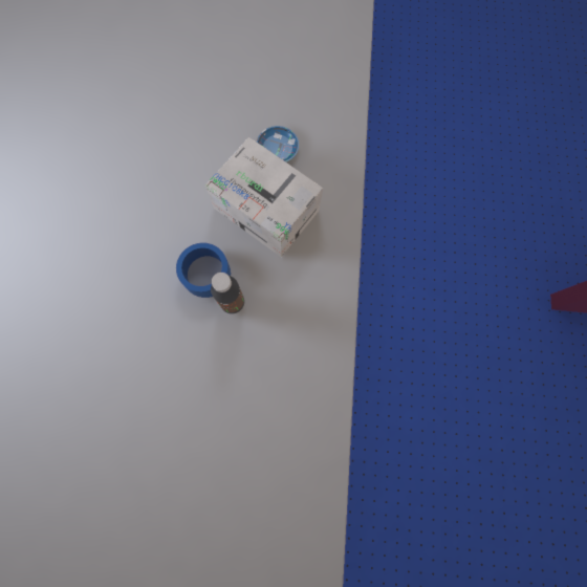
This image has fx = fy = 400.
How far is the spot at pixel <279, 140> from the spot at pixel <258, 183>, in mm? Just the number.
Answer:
187
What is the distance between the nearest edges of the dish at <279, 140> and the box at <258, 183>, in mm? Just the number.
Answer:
19
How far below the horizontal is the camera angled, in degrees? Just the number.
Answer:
76
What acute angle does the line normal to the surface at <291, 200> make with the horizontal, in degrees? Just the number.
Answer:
90
